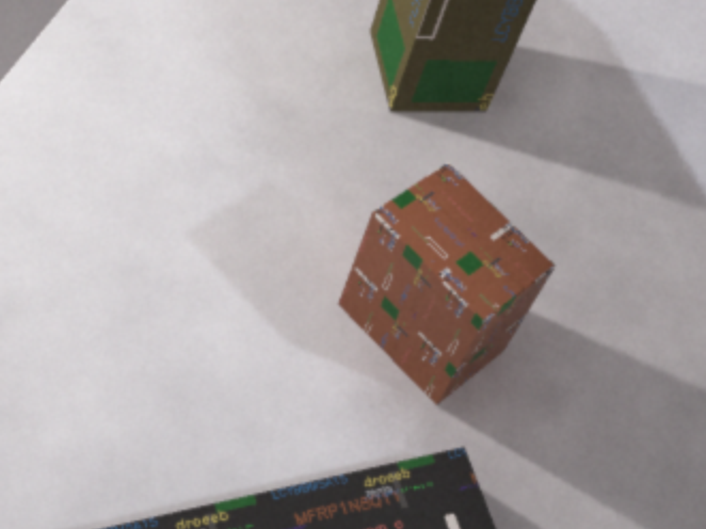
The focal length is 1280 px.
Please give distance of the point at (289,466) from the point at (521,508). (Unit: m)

0.13m

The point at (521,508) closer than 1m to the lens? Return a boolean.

true

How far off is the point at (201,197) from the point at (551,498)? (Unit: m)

0.27m

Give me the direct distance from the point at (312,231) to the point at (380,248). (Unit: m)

0.10m

